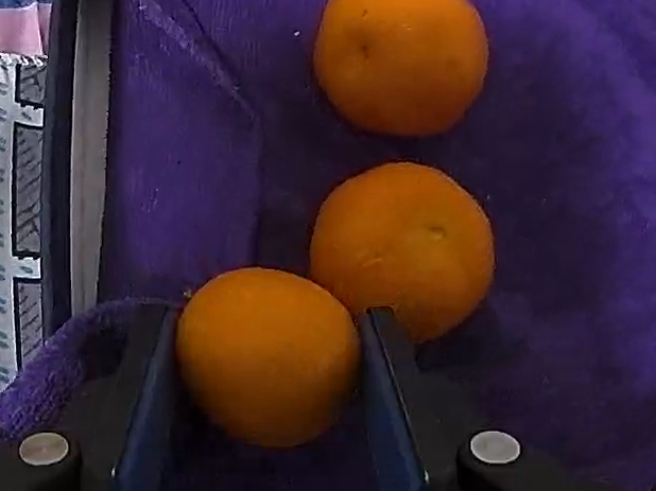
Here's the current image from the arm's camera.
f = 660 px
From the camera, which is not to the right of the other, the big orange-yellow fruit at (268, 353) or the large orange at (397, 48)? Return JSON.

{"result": "the big orange-yellow fruit"}

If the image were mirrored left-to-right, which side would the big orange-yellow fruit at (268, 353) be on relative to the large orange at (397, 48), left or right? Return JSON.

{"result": "right"}

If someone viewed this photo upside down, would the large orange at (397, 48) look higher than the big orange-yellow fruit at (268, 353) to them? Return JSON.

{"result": "no"}

